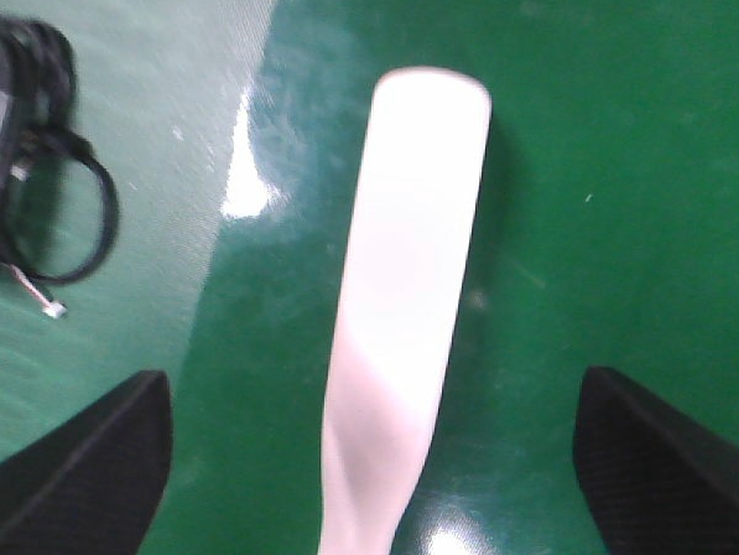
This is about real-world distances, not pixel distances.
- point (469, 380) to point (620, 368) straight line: 6 centimetres.
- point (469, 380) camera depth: 26 centimetres.
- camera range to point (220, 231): 26 centimetres.
